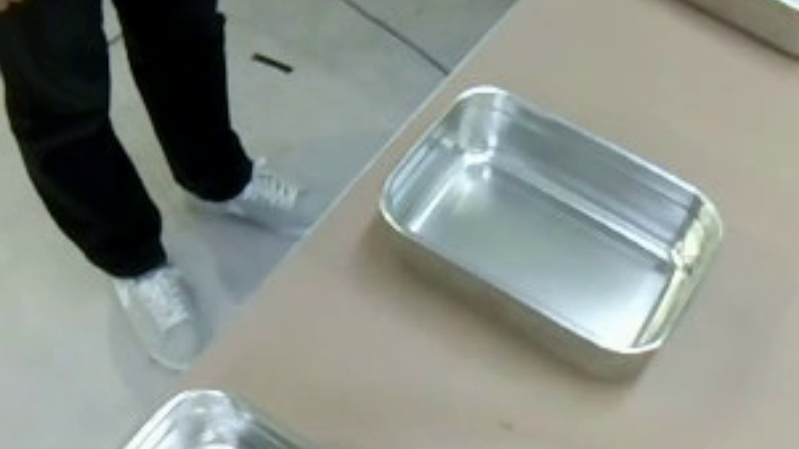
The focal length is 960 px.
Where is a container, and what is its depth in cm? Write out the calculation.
Position in the image: (556, 229)
Edge pixels: (418, 145), (684, 305)
Apparent size = √((684 − 418)² + (305 − 145)²) = 310 px
Real size ≈ 18.7 cm
Distance = focal length × real size / apparent size = 960 × 18.7 / 310 = 57.9 cm
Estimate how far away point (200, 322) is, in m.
1.599
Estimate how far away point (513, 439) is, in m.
0.536
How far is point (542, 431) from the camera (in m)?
0.539
